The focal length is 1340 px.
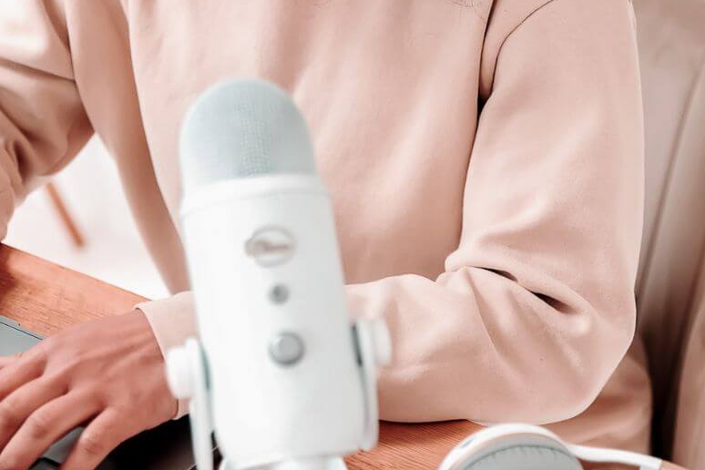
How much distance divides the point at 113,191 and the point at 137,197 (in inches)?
59.3

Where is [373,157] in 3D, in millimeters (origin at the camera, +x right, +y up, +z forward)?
(18, 65, 1133)

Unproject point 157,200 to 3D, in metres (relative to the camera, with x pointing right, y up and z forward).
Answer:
(-0.19, 0.03, 1.36)

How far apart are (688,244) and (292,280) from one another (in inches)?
29.9

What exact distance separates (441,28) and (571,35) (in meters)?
0.12

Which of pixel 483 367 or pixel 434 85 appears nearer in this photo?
pixel 483 367

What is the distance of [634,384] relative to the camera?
126 centimetres

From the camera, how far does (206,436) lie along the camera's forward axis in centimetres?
63

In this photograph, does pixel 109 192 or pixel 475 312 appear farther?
pixel 109 192

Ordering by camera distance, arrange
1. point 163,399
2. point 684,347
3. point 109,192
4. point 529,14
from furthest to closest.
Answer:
point 109,192 → point 684,347 → point 529,14 → point 163,399

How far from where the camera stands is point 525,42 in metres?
1.02

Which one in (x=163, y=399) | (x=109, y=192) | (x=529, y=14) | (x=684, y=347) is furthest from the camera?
(x=109, y=192)

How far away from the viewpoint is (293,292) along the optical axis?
1.93ft

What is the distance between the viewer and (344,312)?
0.60 m

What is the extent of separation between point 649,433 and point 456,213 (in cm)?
35

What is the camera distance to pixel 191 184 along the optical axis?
608mm

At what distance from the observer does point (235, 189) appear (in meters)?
0.58

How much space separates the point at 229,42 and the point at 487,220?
310mm

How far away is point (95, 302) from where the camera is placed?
3.42 ft

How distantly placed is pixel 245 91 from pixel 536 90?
1.50 ft

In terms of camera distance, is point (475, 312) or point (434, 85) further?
point (434, 85)

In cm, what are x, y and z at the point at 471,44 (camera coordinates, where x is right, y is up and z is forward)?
(9, 15, 106)

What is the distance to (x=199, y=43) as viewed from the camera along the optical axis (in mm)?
1188
